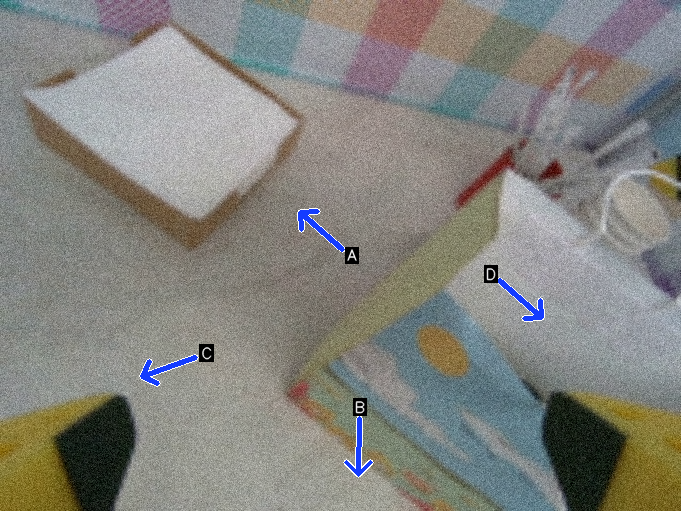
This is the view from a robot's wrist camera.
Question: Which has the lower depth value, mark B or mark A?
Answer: mark B

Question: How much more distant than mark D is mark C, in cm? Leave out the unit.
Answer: 6.3

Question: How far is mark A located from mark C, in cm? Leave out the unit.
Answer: 25.4

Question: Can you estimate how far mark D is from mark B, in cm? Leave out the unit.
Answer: 22.7

